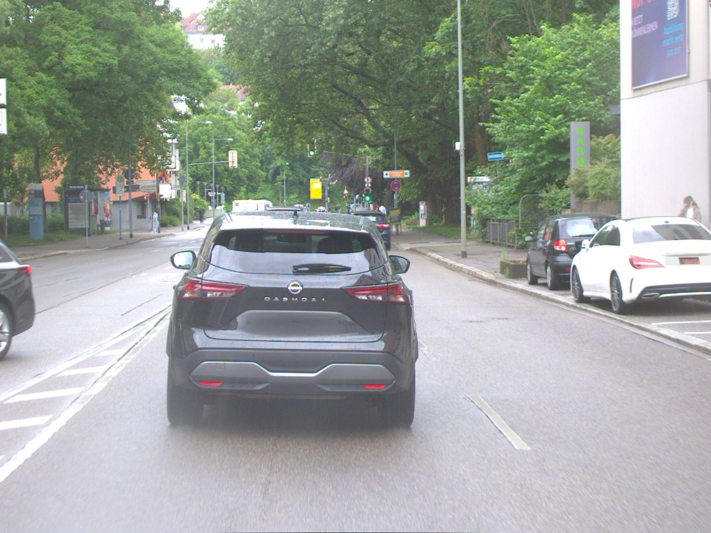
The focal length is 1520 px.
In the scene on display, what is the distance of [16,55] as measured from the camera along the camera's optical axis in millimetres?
55462

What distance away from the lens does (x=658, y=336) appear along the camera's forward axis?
65.6 feet

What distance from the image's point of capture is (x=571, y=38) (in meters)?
51.7

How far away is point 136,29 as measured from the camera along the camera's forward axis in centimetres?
6276

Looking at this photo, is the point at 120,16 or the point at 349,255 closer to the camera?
the point at 349,255

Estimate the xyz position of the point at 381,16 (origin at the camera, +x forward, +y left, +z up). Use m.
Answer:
(70.14, -1.17, 11.47)

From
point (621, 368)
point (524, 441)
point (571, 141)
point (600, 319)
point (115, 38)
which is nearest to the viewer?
point (524, 441)

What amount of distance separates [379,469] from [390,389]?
57 cm

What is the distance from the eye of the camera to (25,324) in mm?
15956

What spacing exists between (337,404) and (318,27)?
208 ft

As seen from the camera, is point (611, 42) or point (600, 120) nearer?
point (600, 120)

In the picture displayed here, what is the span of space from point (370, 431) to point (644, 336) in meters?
10.5

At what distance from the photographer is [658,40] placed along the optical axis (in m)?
36.3

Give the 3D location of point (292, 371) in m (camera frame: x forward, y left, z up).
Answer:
(10.13, 0.42, -0.70)

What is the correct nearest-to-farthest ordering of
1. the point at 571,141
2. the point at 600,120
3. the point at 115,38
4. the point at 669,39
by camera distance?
the point at 669,39 → the point at 600,120 → the point at 571,141 → the point at 115,38

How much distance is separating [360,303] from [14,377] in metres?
5.76

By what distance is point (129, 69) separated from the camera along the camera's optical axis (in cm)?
6327

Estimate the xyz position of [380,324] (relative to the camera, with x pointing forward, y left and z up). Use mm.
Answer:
(10187, -168, -390)

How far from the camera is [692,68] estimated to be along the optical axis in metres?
34.0

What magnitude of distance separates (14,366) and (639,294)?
10.2 metres

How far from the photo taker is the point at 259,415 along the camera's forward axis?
10134 mm

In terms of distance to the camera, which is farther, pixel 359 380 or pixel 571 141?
pixel 571 141

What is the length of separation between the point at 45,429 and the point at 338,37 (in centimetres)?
6014
